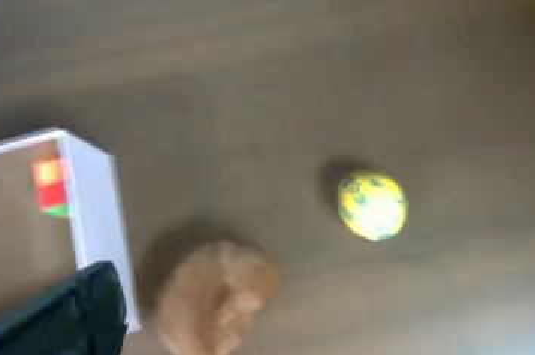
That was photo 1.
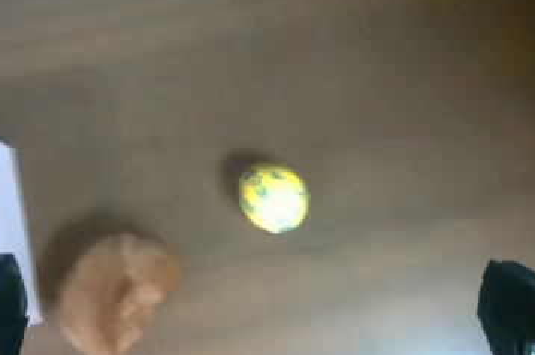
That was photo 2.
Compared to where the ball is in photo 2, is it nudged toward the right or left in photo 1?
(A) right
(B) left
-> (A) right
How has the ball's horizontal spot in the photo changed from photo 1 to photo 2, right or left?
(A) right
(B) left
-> (B) left
